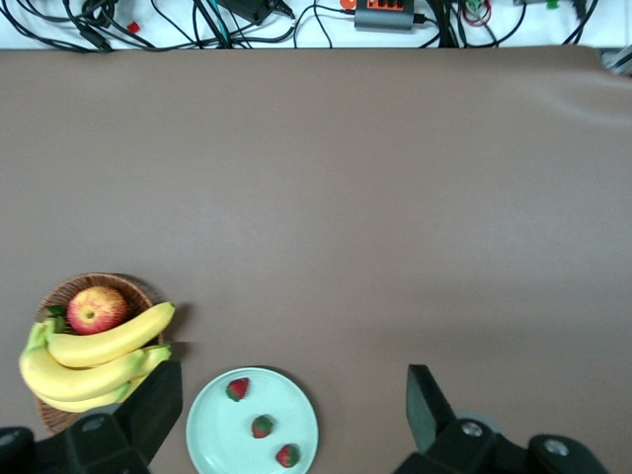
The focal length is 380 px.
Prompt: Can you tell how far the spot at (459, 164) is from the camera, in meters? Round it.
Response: 0.61

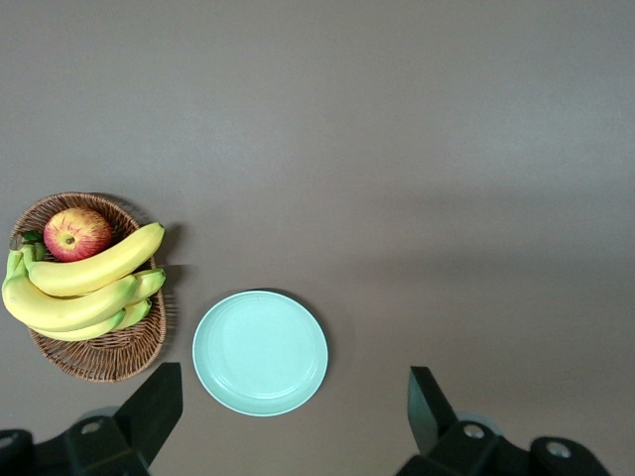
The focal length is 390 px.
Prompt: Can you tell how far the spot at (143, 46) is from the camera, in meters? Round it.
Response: 0.51

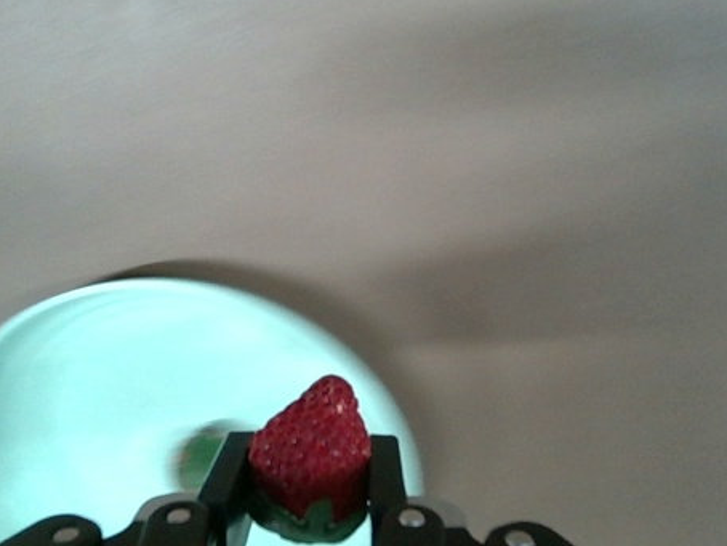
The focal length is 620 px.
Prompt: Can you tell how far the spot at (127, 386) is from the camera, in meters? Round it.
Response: 0.27

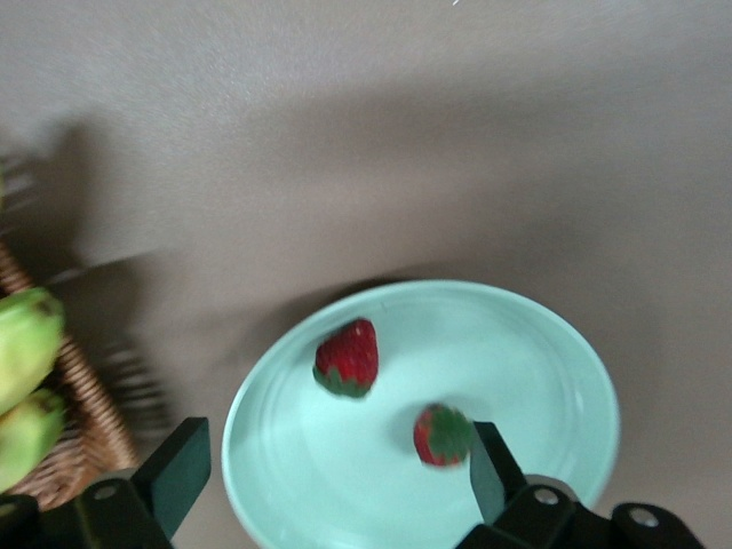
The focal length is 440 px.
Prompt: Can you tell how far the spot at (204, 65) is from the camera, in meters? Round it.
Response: 0.18

